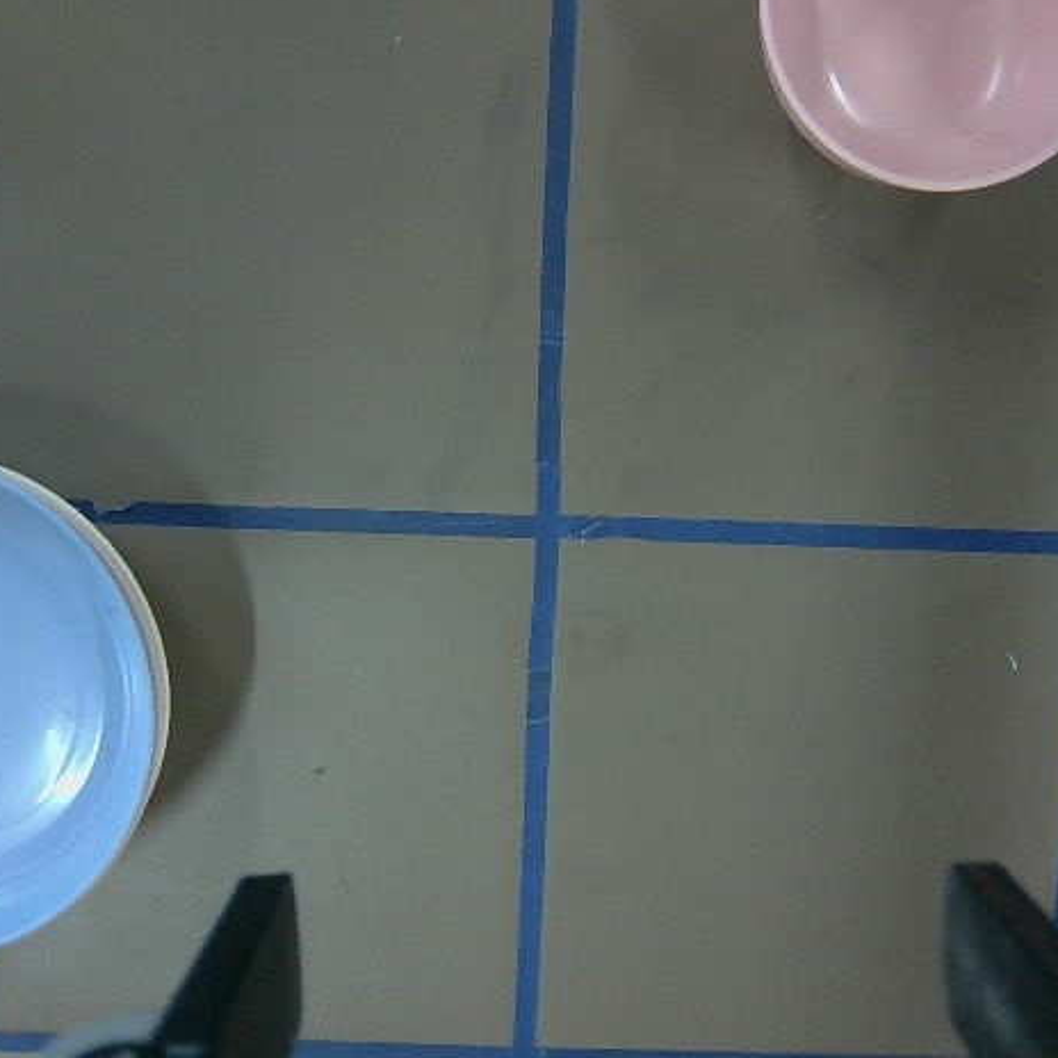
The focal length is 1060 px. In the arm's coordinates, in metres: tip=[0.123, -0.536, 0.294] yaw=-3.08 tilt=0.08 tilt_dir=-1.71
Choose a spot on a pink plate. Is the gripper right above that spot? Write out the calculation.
Pink plate: pixel (929, 76)
Where the gripper would land: (556, 621)
Gap right in the image ≈ 0.155 m
Gap up in the image ≈ 0.222 m
Image right, in the arm's axes = (cos(yaw), sin(yaw)) = (cos(-3.08), sin(-3.08)) = (-0.998, -0.062)
Image up, in the arm's axes = (-sin(yaw), cos(yaw)) = (0.062, -0.998)
Move = gap right × image right + gap up × image up = 0.155 × (-0.998, -0.062) + 0.222 × (0.062, -0.998) = (-0.141, -0.231) m
Goal = tip + move = (0.123, -0.536) + (-0.141, -0.231) = (-0.018, -0.767) m
Distance to move = √((-0.141)² + (-0.231)²) = 0.271 m
Lined up (within 0.02 m)? 0.271 ≥ 0.02, so no
